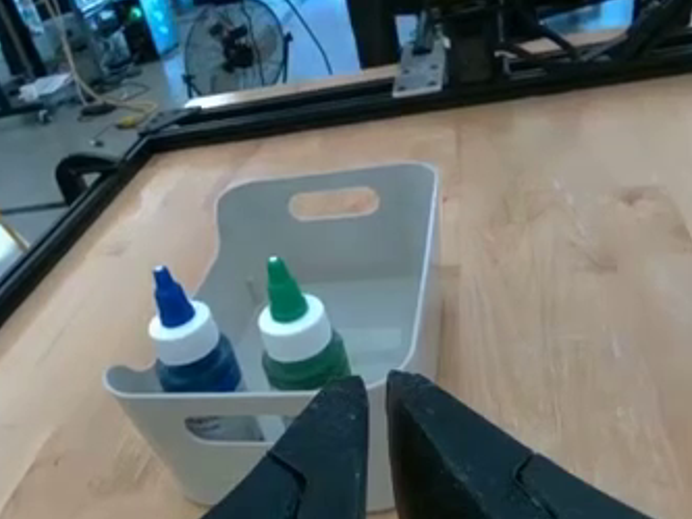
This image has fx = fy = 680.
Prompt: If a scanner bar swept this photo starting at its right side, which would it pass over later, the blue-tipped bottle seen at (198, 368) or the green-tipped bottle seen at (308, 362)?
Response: The blue-tipped bottle

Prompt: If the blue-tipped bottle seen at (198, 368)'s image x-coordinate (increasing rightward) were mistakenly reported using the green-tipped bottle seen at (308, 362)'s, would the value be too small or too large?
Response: Too large

